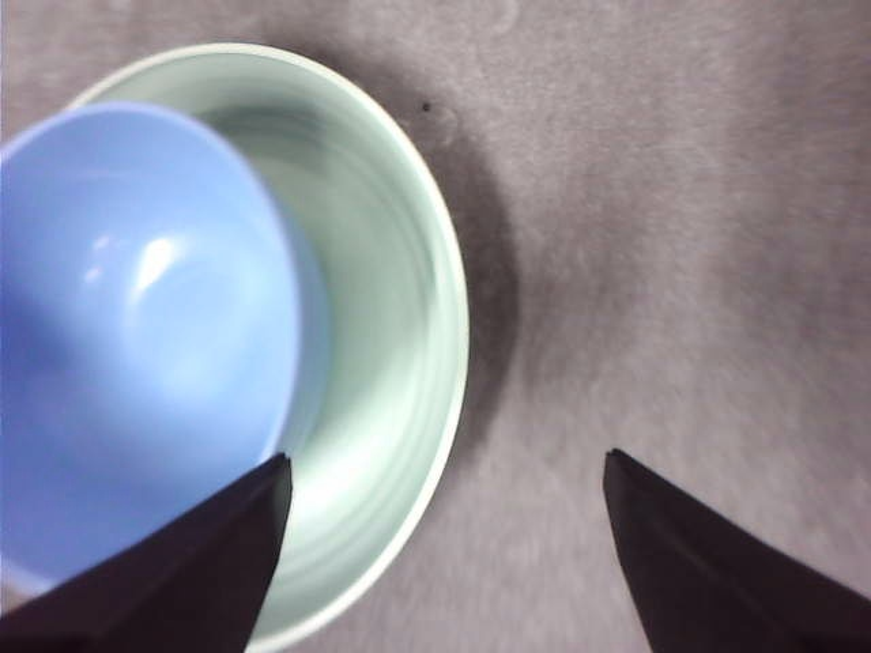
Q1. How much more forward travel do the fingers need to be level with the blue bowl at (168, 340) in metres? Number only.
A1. 0.118

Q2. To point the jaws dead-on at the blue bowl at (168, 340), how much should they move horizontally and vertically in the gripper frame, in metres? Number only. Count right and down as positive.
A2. (-0.109, 0.021)

